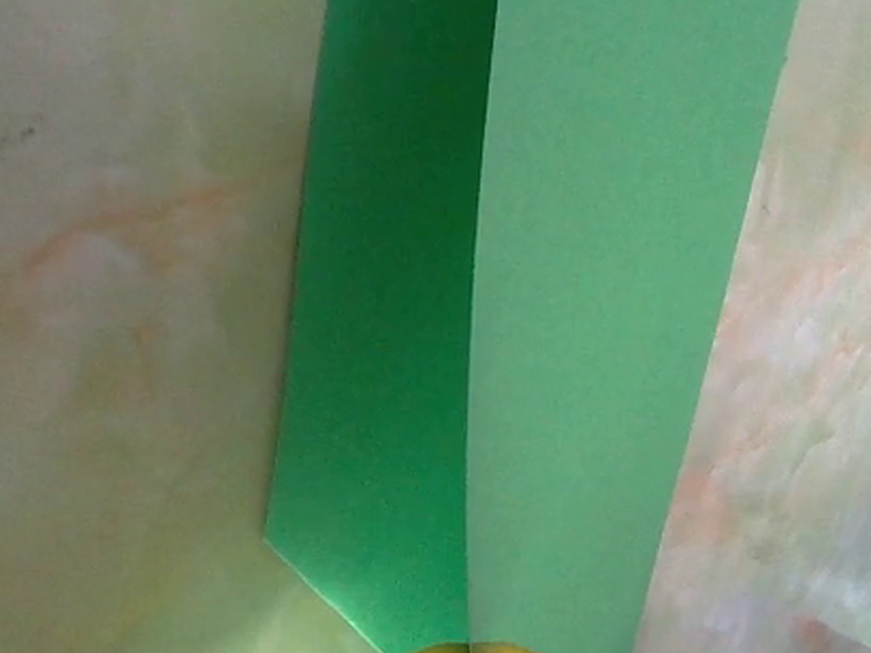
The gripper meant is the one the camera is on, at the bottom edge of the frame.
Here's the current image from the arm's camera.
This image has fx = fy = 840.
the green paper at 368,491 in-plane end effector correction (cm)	1 left; 2 up
